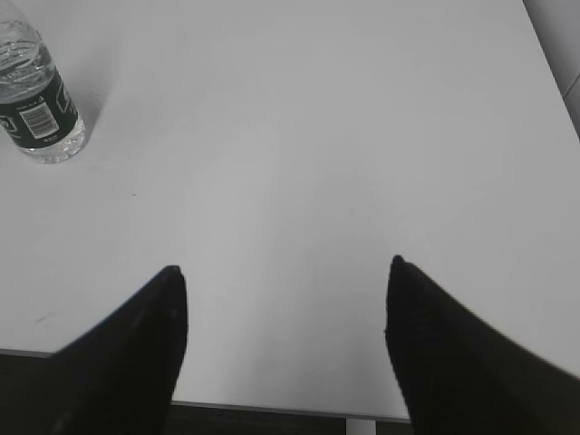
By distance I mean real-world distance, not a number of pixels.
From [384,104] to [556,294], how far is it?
23.9 cm

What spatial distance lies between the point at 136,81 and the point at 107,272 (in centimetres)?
22.7

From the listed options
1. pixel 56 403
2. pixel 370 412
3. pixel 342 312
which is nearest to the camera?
pixel 56 403

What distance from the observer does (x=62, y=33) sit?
1.716ft

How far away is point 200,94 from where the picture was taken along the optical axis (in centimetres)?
47.2

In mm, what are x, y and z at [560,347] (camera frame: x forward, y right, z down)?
(331, 199, 108)

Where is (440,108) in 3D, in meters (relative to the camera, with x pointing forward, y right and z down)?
(0.471, 0.157, -0.098)

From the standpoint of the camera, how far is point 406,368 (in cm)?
10.6

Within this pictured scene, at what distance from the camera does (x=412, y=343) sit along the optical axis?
10.1 cm

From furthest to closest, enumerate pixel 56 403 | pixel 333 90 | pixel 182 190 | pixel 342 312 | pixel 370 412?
1. pixel 333 90
2. pixel 182 190
3. pixel 342 312
4. pixel 370 412
5. pixel 56 403

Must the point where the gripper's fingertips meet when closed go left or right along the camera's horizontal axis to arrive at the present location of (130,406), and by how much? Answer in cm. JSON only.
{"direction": "left", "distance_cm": 2.8}

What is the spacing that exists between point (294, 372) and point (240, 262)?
0.312 ft

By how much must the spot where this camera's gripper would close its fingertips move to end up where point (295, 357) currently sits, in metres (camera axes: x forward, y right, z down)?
(0.198, 0.004, 0.087)

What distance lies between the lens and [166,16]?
54.9 centimetres

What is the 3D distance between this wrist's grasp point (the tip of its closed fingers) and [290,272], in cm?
23.8

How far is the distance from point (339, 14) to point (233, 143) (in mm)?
252

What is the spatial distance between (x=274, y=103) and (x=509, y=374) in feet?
1.382

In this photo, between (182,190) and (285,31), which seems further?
(285,31)

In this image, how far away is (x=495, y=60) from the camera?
522mm

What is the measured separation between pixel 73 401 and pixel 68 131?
1.253 feet

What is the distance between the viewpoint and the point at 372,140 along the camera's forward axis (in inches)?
17.42

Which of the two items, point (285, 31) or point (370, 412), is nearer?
point (370, 412)

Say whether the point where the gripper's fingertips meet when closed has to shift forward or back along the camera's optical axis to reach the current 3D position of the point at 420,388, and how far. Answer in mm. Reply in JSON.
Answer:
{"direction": "back", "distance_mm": 23}

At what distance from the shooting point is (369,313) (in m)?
0.340

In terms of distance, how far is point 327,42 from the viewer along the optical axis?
0.531m

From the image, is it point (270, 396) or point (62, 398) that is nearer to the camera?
point (62, 398)

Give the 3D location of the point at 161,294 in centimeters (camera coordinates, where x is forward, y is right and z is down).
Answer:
(10.0, -2.9, 2.1)
